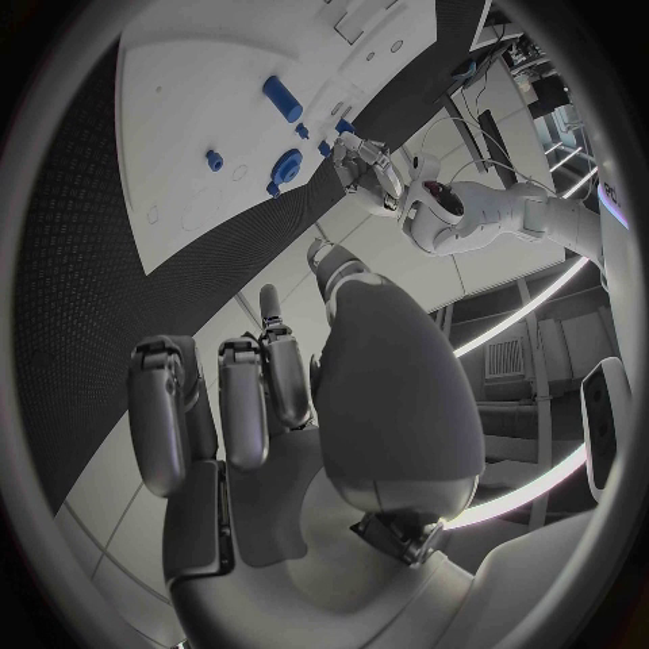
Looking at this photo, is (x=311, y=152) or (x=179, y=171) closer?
(x=179, y=171)

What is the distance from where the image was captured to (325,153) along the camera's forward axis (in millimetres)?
301

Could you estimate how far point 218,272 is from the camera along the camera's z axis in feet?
1.444

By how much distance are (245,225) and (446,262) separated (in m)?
1.542

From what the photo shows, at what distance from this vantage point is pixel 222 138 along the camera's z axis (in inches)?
4.87

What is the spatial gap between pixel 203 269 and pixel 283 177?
23.7cm

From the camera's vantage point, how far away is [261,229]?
46.6 centimetres

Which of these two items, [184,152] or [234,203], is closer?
[184,152]

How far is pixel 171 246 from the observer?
0.629 feet

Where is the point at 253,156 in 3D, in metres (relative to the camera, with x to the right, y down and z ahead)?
(-0.086, -0.175, 0.191)

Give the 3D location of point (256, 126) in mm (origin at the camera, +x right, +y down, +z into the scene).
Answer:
(-69, -172, 147)

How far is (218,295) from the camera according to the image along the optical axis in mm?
599

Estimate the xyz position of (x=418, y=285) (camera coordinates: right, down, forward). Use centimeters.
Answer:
(86.5, -26.7, 145.2)

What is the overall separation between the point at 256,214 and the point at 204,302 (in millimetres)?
312

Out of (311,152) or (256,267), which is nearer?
(311,152)

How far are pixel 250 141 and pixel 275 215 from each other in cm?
31.3

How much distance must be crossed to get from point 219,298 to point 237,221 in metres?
0.401

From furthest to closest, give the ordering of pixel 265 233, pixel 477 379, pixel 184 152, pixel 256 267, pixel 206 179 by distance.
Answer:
pixel 477 379
pixel 256 267
pixel 265 233
pixel 206 179
pixel 184 152

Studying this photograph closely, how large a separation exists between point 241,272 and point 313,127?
0.504 m

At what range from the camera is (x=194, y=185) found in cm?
14.8

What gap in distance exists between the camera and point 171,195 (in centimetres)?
12.8

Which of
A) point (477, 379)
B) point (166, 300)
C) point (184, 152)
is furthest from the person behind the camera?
point (477, 379)

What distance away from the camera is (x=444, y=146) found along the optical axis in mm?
885
